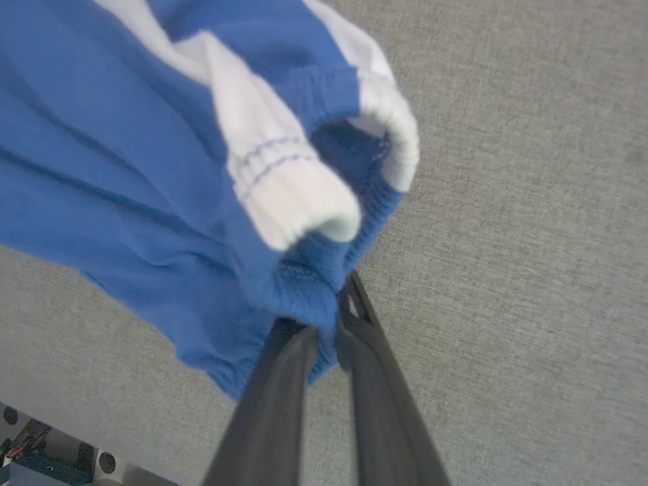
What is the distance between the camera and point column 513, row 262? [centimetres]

12.0

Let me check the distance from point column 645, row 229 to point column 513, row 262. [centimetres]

4.4

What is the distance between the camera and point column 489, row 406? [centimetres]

12.6

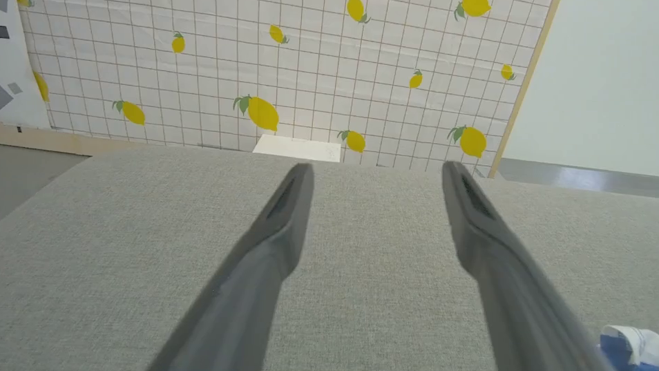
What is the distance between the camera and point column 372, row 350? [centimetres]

22.2

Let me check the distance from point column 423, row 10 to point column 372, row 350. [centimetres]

75.5

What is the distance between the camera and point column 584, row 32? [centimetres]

90.4

